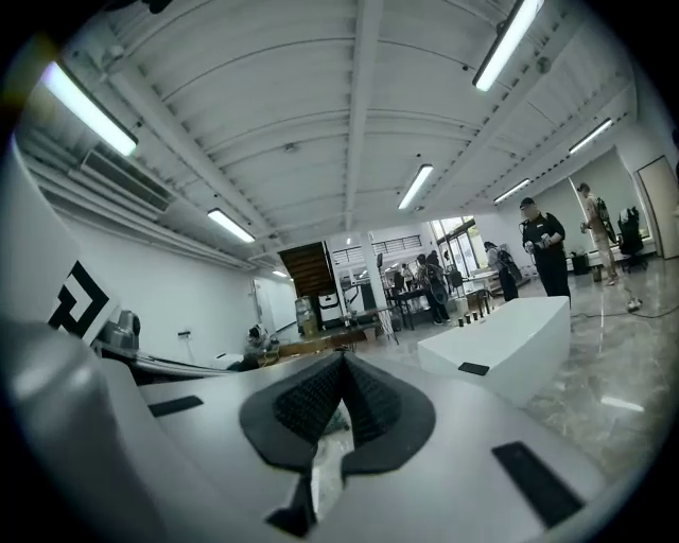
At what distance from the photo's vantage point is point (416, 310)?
355.0cm

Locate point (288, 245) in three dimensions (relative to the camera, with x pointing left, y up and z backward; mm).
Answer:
(1387, 647, -3807)

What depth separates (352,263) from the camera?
4.867m

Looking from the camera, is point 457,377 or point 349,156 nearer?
point 457,377

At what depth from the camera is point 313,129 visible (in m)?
1.364

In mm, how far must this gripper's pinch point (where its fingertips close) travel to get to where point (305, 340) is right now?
3893

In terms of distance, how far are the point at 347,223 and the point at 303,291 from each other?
8.573ft

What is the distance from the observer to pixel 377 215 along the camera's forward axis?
12.481 feet

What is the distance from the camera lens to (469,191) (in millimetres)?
3135

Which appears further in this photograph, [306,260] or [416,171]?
[306,260]

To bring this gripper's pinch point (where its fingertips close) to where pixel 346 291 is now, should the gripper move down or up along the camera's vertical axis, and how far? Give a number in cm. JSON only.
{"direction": "down", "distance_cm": 46.5}

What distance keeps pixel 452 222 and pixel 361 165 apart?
391.1 centimetres

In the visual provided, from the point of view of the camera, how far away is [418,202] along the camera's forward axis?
348.7 centimetres

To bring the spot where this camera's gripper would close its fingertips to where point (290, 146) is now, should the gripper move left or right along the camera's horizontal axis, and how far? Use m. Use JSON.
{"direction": "left", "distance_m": 0.609}

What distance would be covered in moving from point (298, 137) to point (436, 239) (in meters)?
4.601

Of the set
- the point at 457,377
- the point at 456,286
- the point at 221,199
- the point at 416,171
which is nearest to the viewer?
the point at 457,377

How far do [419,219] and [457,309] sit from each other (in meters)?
2.442

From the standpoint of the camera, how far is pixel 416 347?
7.875ft

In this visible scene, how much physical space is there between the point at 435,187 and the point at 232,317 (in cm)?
547.6

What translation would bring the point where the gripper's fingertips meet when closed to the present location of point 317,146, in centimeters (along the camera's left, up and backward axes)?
(30.7, 153.6, -149.9)

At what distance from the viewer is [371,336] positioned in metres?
3.431

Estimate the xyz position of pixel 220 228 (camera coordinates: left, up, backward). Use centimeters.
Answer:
(235.7, 82.1, -254.5)

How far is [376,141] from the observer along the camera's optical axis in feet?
5.492

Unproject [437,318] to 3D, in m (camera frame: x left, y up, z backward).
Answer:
(-2.062, -1.040, -3.170)

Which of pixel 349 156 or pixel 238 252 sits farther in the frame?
pixel 238 252

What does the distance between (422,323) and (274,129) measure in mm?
4356

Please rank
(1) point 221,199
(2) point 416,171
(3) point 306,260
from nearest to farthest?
(1) point 221,199 → (2) point 416,171 → (3) point 306,260
